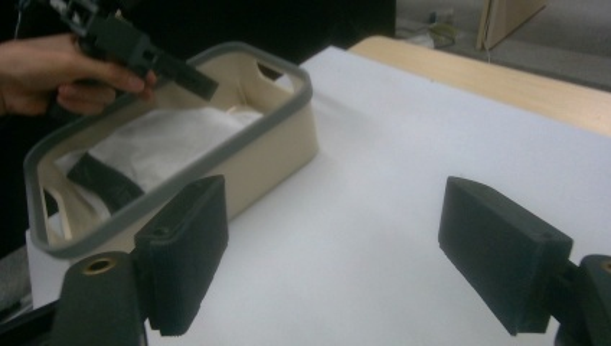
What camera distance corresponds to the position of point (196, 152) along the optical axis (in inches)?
14.47

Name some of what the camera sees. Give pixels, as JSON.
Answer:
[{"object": "tub", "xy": [287, 82]}]

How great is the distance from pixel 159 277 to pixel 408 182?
0.893 feet

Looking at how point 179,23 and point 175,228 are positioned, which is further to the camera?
point 179,23

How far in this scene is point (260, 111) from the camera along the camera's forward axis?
434mm

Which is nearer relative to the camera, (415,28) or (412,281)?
(412,281)

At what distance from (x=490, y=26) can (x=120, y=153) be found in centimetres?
172.6

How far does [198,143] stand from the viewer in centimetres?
36.9

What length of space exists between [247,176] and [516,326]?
25.2cm

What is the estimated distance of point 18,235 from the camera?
1168 millimetres

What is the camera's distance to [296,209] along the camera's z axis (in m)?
0.311

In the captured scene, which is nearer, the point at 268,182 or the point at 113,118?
the point at 268,182

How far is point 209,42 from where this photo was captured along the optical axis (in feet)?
4.005

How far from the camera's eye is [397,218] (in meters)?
0.279

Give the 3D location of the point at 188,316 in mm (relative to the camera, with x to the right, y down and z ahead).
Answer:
(-26, 32, 70)

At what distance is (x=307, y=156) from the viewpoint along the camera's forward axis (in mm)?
342

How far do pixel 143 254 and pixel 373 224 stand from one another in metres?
0.238

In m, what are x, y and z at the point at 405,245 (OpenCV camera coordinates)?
(0.084, 0.061, 0.260)
